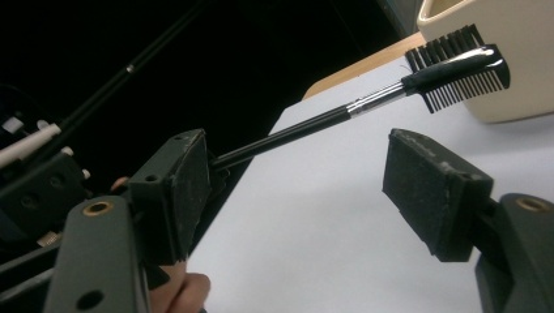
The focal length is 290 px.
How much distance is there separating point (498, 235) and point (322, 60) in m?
1.53

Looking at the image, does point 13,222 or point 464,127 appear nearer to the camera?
point 13,222

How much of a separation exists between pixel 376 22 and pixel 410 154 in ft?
4.99

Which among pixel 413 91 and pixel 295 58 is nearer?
pixel 413 91

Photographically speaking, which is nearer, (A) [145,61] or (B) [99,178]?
(B) [99,178]

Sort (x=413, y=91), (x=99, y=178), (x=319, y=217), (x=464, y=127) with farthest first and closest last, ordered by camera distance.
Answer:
1. (x=99, y=178)
2. (x=319, y=217)
3. (x=464, y=127)
4. (x=413, y=91)

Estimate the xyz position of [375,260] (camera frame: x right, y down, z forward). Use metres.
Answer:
(0.079, 0.083, 0.225)

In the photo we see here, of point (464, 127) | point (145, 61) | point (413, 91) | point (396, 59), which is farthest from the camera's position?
point (145, 61)

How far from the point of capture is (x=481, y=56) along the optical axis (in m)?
0.09

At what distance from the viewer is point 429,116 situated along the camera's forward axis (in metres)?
0.29

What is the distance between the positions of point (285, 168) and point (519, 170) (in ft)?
0.97

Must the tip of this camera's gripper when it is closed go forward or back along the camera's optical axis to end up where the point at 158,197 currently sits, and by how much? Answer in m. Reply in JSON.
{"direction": "back", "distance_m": 0.040}

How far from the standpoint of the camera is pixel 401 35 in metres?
1.47

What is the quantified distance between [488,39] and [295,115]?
1.307ft

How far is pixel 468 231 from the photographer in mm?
72

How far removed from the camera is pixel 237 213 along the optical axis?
0.47m

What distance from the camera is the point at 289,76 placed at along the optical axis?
5.131 ft

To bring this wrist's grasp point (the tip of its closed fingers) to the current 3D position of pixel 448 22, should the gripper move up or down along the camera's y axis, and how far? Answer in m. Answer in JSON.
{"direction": "up", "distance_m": 0.092}

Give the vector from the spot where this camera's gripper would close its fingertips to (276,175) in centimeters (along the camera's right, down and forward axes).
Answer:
(-0.9, 2.4, 34.0)

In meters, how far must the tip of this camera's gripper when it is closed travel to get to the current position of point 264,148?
0.02

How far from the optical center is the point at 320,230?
0.29m

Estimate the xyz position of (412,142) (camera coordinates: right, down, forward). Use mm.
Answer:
(41, -4, 86)

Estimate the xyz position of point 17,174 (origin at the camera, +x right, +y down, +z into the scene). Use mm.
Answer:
(-150, 10, 163)

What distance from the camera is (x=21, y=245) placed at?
0.497ft

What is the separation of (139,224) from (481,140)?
0.26 m

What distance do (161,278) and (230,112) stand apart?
121.6 cm

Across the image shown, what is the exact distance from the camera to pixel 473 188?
0.07 meters
